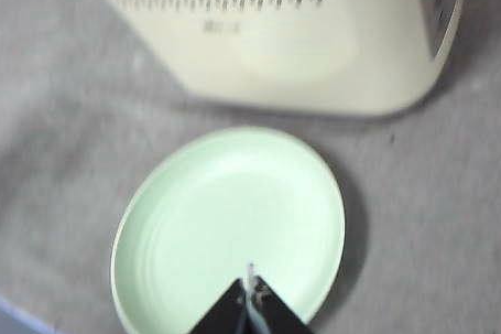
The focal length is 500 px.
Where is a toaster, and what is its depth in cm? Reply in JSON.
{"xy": [325, 22], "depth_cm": 30.6}
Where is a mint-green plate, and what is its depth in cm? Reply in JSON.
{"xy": [244, 195], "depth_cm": 41.5}
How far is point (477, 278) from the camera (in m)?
0.321
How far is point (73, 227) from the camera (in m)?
0.487
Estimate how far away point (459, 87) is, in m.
0.385
